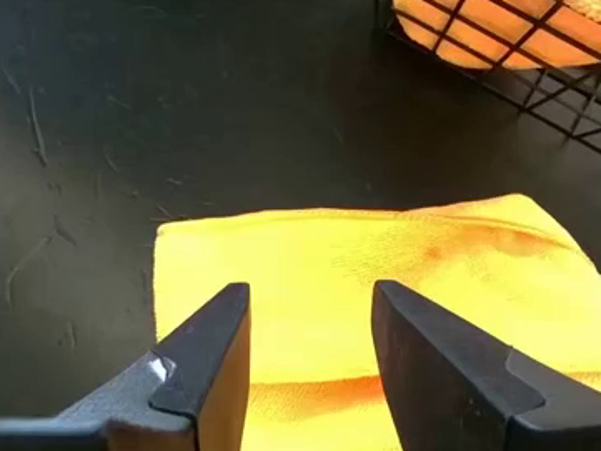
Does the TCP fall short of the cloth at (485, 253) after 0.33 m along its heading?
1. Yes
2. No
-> 2.
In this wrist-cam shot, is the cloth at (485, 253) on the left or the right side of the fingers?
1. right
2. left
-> 1.
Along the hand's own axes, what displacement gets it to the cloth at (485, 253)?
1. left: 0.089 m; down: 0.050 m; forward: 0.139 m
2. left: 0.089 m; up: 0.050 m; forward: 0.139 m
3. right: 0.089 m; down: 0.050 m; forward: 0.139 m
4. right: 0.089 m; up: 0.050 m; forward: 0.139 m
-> 3.
